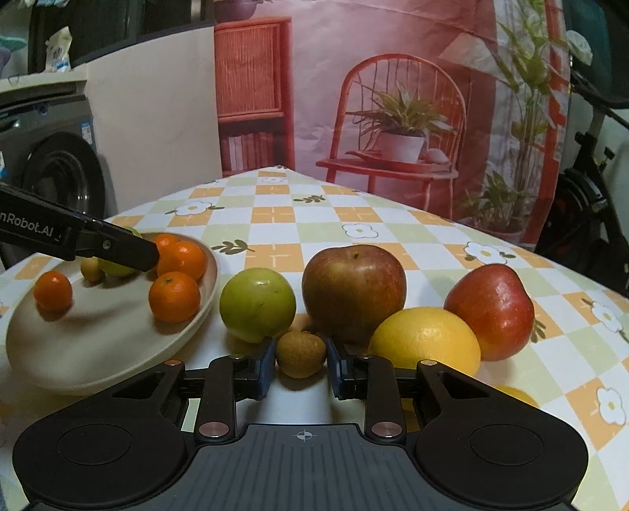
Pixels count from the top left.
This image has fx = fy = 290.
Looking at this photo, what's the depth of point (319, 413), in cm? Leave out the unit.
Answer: 14.6
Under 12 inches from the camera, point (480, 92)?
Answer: no
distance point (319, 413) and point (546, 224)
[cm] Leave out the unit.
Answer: 131.2
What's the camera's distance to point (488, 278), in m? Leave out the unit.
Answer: 0.154
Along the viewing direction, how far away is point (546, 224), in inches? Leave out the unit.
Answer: 35.7
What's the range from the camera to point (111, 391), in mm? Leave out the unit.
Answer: 64
